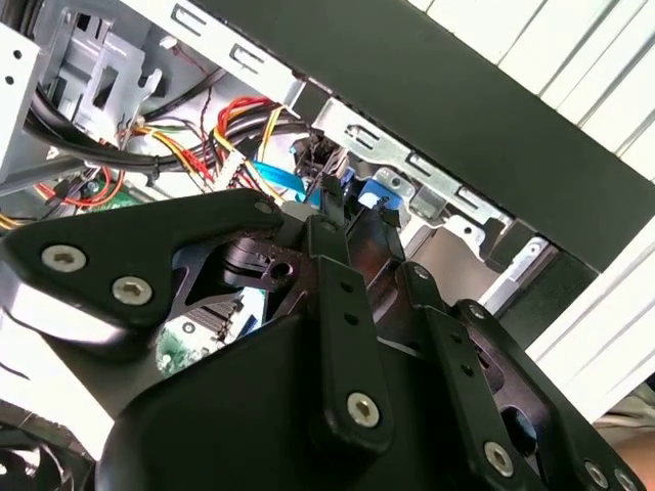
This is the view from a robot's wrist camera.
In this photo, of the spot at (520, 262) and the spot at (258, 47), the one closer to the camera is the spot at (258, 47).
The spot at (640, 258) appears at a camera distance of 13.1 inches.
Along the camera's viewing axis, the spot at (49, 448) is 13.9 inches out.
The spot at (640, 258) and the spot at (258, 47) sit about 14.0 inches from each other.
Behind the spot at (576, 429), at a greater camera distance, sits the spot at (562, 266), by 2.5 inches.
